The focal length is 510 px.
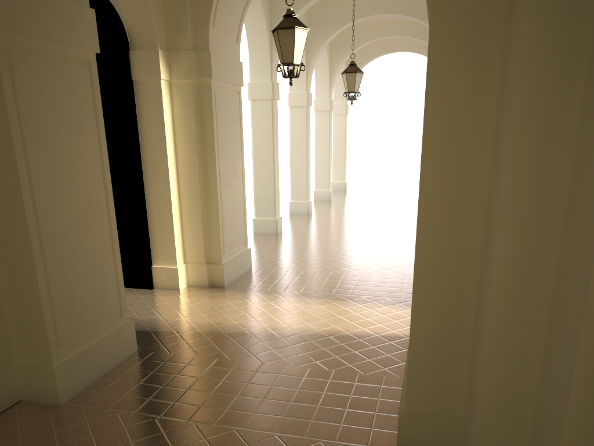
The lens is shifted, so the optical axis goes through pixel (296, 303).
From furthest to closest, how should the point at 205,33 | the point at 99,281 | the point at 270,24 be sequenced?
the point at 270,24
the point at 205,33
the point at 99,281

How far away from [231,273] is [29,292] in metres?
4.94

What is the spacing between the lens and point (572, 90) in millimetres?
2535

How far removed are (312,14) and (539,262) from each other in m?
15.9

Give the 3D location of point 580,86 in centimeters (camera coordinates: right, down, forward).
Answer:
(141, -108, 252)

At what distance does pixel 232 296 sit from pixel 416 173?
94.9ft

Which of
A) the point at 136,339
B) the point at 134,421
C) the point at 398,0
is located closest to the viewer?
the point at 134,421

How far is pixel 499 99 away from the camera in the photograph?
3326mm

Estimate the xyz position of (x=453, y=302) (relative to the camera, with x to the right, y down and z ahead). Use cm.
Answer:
(124, -1, 402)

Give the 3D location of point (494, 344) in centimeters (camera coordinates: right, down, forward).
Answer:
(118, 24, 303)

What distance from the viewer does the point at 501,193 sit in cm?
289

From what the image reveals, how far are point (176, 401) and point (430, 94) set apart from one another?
3.84 meters

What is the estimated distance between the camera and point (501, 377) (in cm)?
308

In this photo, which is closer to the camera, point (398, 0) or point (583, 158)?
point (583, 158)

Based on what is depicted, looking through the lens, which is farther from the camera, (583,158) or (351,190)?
(351,190)

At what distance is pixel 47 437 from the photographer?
15.8 ft

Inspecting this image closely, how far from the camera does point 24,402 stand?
5464 millimetres

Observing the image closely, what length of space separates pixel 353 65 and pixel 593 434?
1037 cm

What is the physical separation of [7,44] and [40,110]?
1.96 feet

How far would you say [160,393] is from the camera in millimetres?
5615

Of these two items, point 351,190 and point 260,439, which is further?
point 351,190

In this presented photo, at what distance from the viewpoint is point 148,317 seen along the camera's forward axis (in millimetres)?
7939

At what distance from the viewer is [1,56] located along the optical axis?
173 inches
